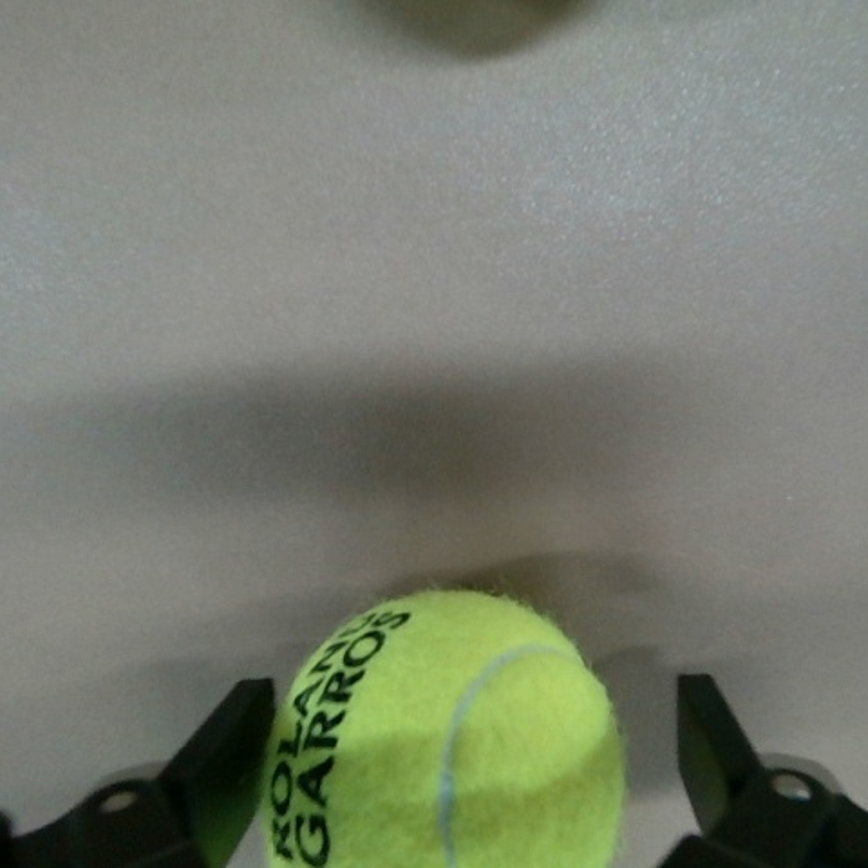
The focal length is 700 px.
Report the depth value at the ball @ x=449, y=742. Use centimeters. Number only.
11.5
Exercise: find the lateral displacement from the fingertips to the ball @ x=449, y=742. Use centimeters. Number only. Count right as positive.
-0.2
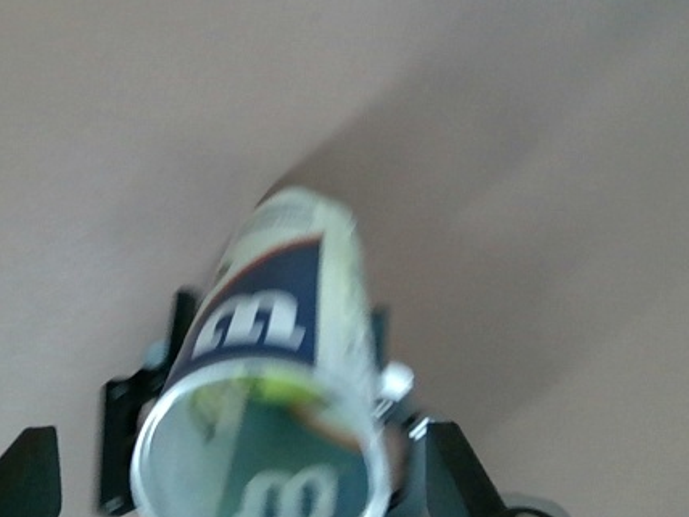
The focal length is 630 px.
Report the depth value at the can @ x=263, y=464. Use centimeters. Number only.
19.5
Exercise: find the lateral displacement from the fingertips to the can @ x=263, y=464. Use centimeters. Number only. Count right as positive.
+0.5
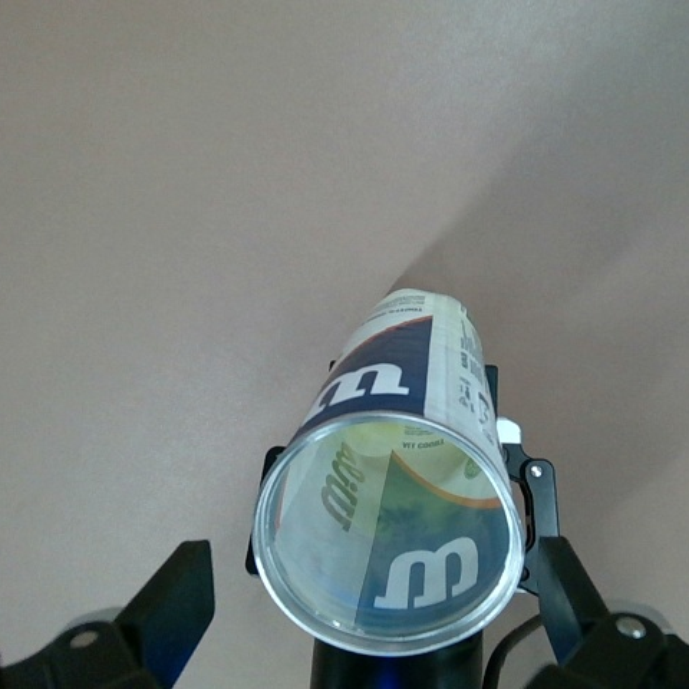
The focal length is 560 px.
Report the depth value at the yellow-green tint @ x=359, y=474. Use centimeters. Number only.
17.8
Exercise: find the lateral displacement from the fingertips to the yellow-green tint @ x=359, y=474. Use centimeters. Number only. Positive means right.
-0.6
